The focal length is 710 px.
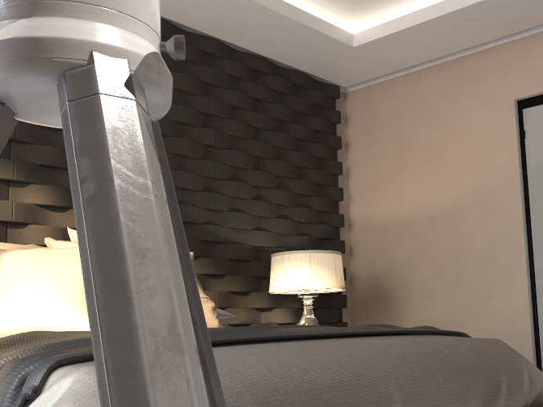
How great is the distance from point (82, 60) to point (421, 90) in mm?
4911

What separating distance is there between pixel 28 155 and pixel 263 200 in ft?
5.07

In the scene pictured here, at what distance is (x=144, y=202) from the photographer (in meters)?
0.34

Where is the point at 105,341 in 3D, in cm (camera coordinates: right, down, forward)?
(-7, 6, 30)

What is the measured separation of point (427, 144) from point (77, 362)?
3.72m

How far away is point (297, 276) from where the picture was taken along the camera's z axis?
4160mm

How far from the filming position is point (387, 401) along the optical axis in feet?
6.21

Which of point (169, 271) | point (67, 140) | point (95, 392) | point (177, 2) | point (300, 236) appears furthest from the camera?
point (300, 236)

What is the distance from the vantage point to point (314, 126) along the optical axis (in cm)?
522

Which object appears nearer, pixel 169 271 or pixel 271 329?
pixel 169 271

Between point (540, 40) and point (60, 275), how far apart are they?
331cm

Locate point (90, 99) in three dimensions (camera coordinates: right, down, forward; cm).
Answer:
(-8, -5, 36)

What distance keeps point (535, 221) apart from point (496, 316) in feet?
2.17

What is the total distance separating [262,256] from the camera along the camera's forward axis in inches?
186

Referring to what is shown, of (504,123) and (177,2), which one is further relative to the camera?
(504,123)

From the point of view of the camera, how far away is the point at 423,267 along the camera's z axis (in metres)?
4.89

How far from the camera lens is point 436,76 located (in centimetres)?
499

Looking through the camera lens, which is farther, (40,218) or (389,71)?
(389,71)

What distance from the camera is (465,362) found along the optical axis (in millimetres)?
2267

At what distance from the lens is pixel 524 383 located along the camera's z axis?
2.46 metres

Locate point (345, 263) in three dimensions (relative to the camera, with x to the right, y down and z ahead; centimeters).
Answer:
(55, 45, 535)

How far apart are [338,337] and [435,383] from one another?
33 centimetres

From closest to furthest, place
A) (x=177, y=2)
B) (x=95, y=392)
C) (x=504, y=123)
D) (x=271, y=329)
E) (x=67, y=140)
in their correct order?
1. (x=67, y=140)
2. (x=95, y=392)
3. (x=271, y=329)
4. (x=177, y=2)
5. (x=504, y=123)
